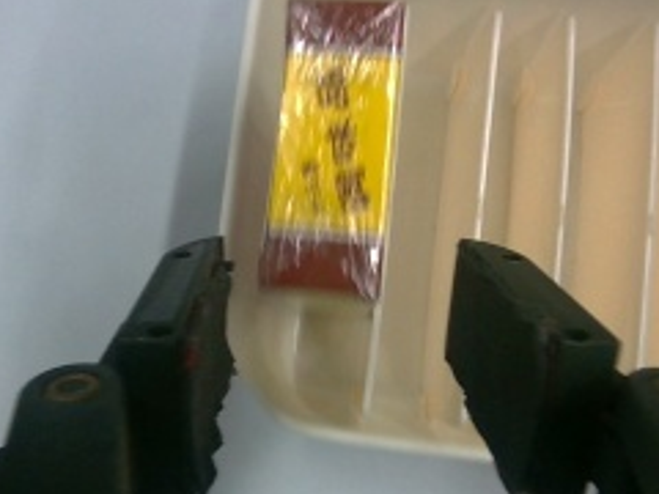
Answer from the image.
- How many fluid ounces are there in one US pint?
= 16 US fluid ounces
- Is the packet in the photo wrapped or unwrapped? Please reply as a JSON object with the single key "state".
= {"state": "wrapped"}
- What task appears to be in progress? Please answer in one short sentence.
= A gripper appears to be either picking up a packet from a tray or placing it there.
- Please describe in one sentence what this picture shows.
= A wrapped yellow and dark red packet with dark characters printed on it lies in a cream-coloured ridged tray, with two black gripper fingers in the foreground.
- Depth estimate for the pack at pixel [333, 146], please. (in metres) Just the number.
= 0.118
